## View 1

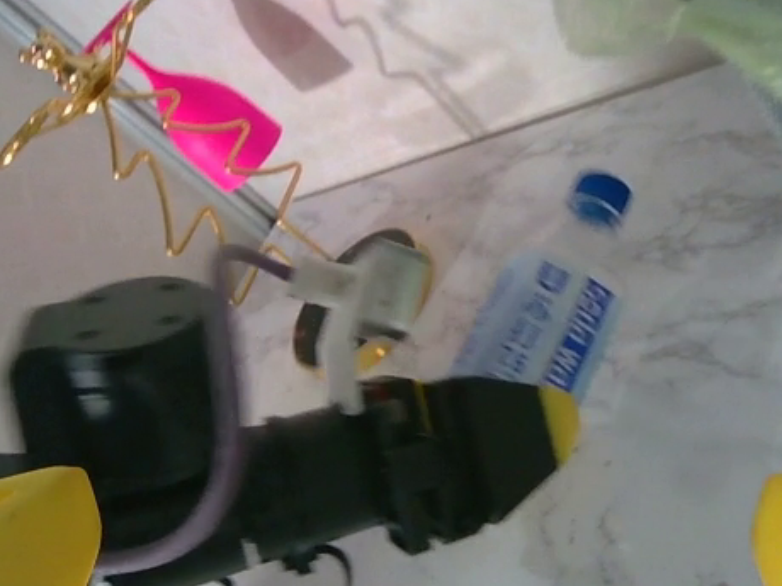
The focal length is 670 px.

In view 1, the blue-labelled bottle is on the right.
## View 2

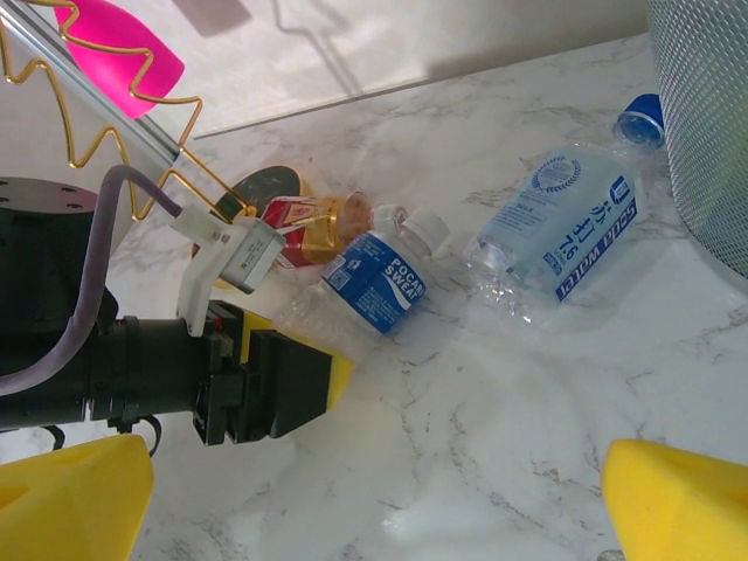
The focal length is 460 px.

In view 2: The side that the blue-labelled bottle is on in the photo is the right.
